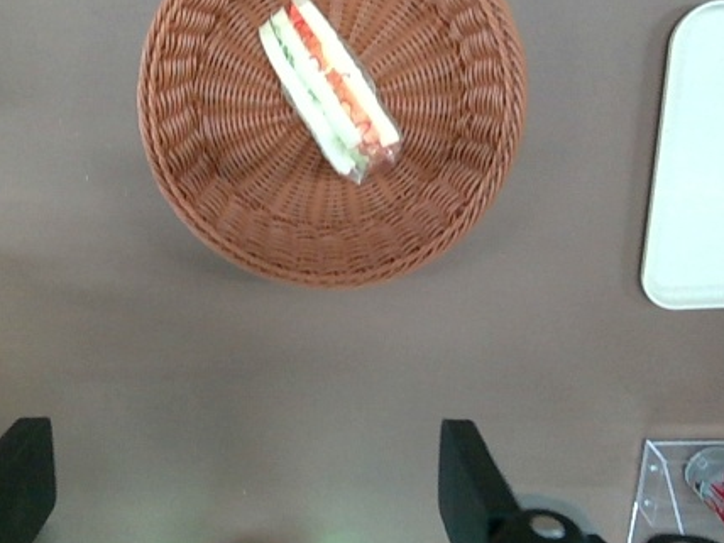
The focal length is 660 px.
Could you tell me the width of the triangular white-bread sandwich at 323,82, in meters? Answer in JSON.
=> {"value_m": 0.052}
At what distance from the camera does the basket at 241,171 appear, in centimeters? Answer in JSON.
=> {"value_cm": 55.8}
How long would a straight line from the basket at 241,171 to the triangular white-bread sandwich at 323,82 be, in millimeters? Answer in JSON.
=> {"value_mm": 133}
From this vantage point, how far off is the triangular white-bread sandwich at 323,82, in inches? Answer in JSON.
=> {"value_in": 18.0}
